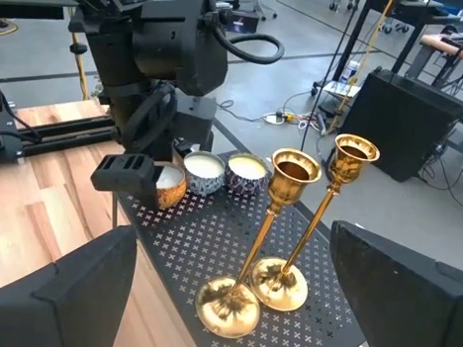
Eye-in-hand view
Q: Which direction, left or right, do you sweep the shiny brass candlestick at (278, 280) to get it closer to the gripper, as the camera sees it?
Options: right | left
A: left
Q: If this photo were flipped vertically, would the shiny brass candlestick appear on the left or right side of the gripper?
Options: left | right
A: right
